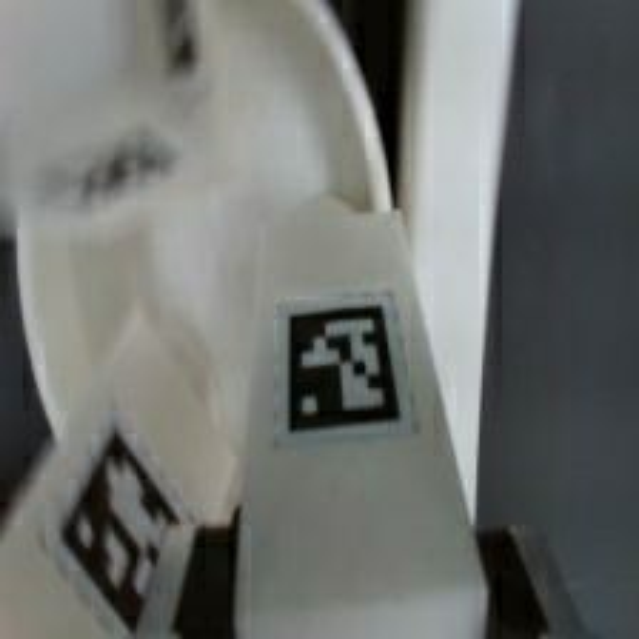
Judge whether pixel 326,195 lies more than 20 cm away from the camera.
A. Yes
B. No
B
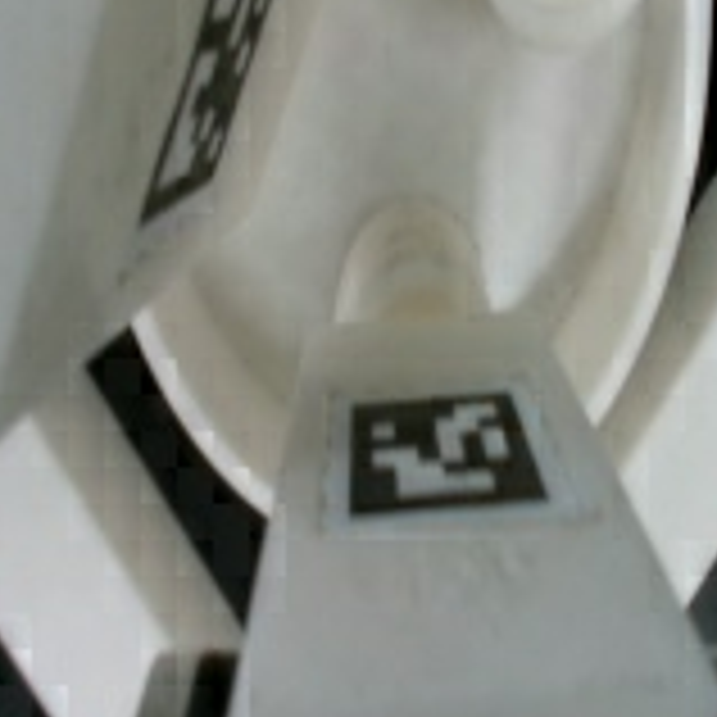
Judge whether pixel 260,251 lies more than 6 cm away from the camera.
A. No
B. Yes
B
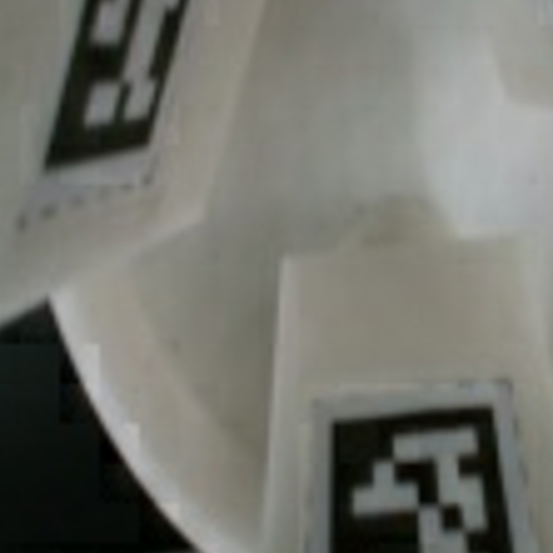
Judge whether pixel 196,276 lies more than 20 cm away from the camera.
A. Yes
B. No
B
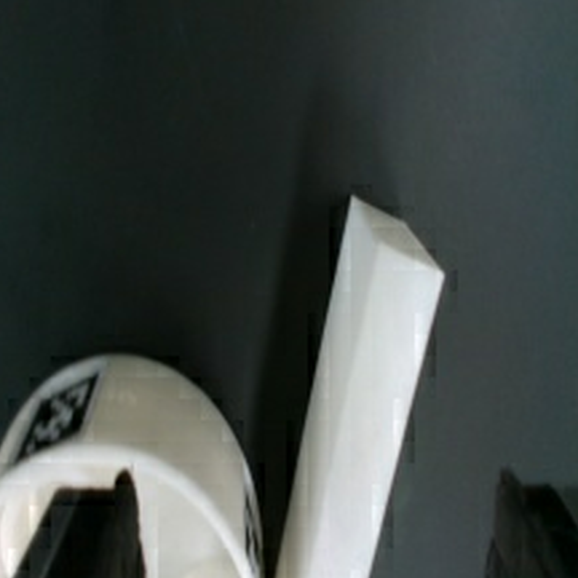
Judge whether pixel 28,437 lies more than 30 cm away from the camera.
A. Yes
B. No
B
